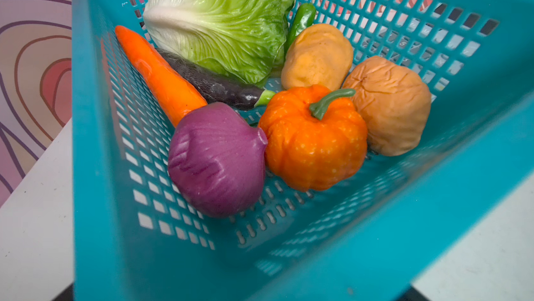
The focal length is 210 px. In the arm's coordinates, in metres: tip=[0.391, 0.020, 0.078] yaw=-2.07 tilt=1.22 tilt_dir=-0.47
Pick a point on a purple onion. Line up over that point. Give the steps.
Purple onion: pixel (215, 160)
Spot straight below the gripper: (244, 283)
Gap right in the image: about -0.013 m
Gap up in the image: about 0.049 m
Image right, in the arm's axes = (cos(yaw), sin(yaw)) = (cos(-2.07), sin(-2.07)) = (-0.479, -0.878)
Image up, in the arm's axes = (-sin(yaw), cos(yaw)) = (0.878, -0.479)
Move = gap right * image right + gap up * image up = -0.013 * (-0.479, -0.878) + 0.049 * (0.878, -0.479) = (0.049, -0.012) m
Target = tip + move = (0.391, 0.020) + (0.049, -0.012) = (0.440, 0.008) m
Distance to move = sqrt(0.049^2 + (-0.012)^2) = 0.050 m
Already lined up (within 0.02 m)? 0.050 >= 0.02, so no
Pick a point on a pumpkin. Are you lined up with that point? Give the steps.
Pumpkin: pixel (311, 140)
Spot straight below the gripper: (244, 283)
Gap right in the image: about 0.049 m
Gap up in the image: about 0.063 m
Image right, in the arm's axes = (cos(yaw), sin(yaw)) = (cos(-2.07), sin(-2.07)) = (-0.479, -0.878)
Image up, in the arm's axes = (-sin(yaw), cos(yaw)) = (0.878, -0.479)
Move = gap right * image right + gap up * image up = 0.049 * (-0.479, -0.878) + 0.063 * (0.878, -0.479) = (0.032, -0.073) m
Target = tip + move = (0.391, 0.020) + (0.032, -0.073) = (0.423, -0.053) m
Distance to move = sqrt(0.032^2 + (-0.073)^2) = 0.080 m
Lined up (within 0.02 m)? 0.080 >= 0.02, so no
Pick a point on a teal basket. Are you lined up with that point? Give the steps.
Teal basket: pixel (78, 80)
Spot straight below the gripper: (244, 283)
Gap right in the image: about -0.086 m
Gap up in the image: about 0.075 m
Image right, in the arm's axes = (cos(yaw), sin(yaw)) = (cos(-2.07), sin(-2.07)) = (-0.479, -0.878)
Image up, in the arm's axes = (-sin(yaw), cos(yaw)) = (0.878, -0.479)
Move = gap right * image right + gap up * image up = -0.086 * (-0.479, -0.878) + 0.075 * (0.878, -0.479) = (0.107, 0.040) m
Target = tip + move = (0.391, 0.020) + (0.107, 0.040) = (0.498, 0.060) m
Distance to move = sqrt(0.107^2 + 0.040^2) = 0.114 m
Lined up (within 0.02 m)? 0.114 >= 0.02, so no
